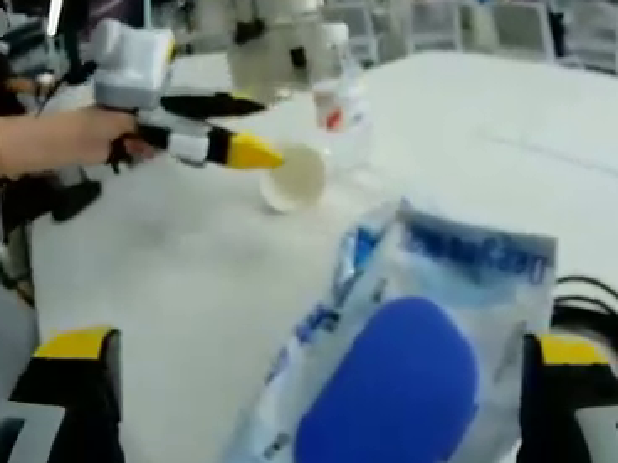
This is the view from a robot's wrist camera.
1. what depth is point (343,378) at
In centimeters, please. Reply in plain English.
Somewhere near 17.0 centimeters.
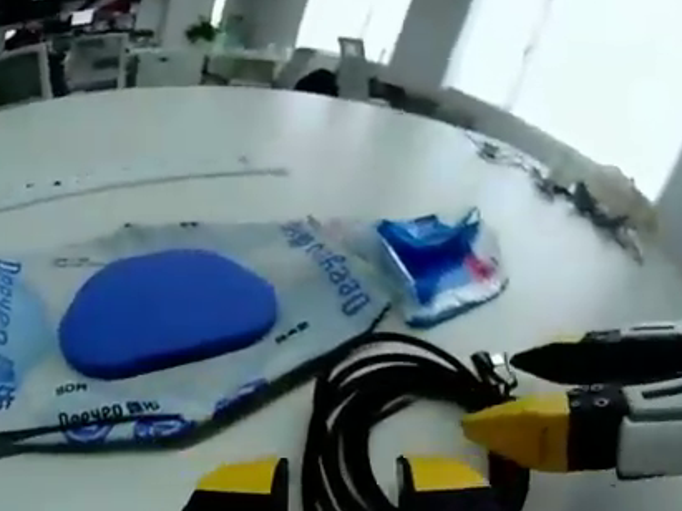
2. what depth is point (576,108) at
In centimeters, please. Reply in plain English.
Somewhere near 171.6 centimeters.
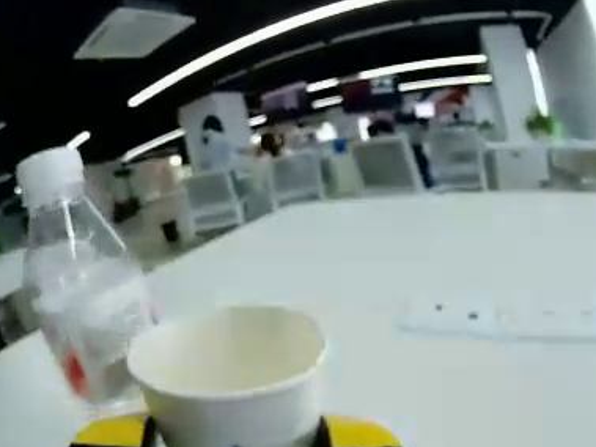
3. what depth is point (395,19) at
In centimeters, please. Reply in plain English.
Somewhere near 420.7 centimeters.
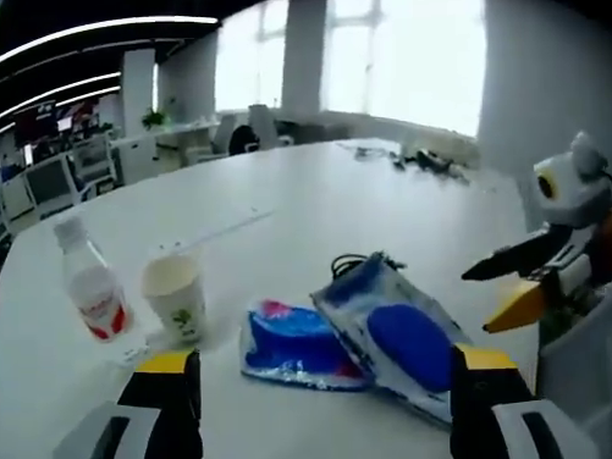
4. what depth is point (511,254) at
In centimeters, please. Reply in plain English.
Somewhere near 21.3 centimeters.
